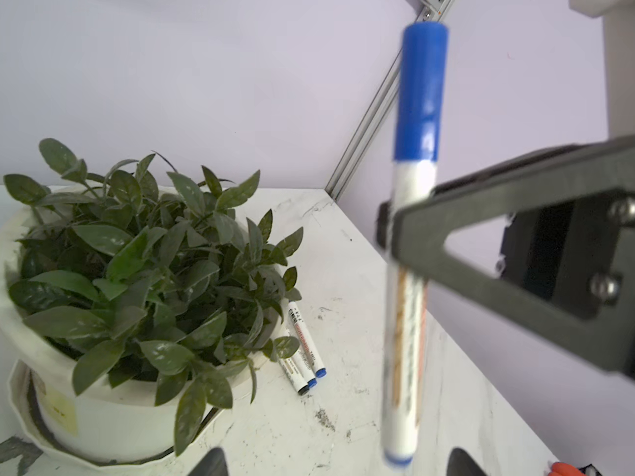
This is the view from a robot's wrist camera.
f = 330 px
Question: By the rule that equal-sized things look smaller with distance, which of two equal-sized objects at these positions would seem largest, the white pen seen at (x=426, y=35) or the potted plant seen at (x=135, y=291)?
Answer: the white pen

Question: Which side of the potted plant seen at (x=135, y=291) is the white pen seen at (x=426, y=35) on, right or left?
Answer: right

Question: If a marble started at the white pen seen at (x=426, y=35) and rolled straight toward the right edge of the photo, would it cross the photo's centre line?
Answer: no

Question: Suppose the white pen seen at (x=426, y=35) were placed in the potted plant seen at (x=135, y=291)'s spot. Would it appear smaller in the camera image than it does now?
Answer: yes

